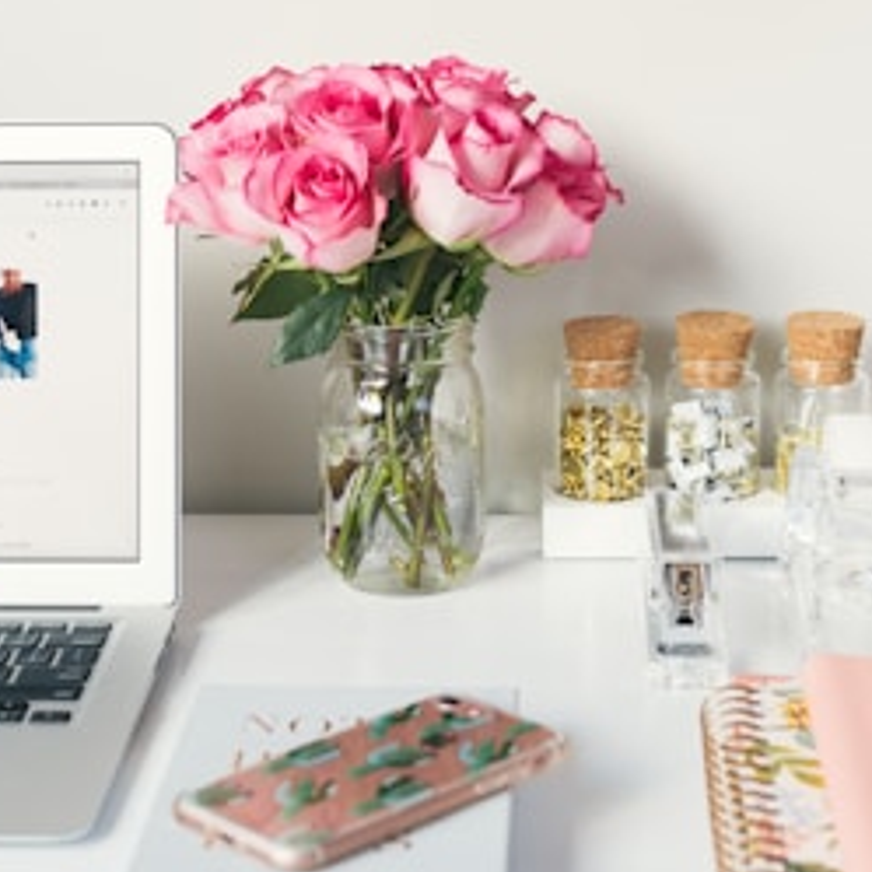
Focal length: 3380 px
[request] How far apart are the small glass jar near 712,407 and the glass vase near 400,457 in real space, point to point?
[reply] 0.16 m
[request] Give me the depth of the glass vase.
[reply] 1.61 m
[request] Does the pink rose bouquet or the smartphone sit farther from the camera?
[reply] The pink rose bouquet
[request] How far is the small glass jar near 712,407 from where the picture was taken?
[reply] 1.66 m
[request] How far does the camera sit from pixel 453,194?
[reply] 1.52 m
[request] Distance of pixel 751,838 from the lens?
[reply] 1.31 m
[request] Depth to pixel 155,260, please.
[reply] 1.58 m
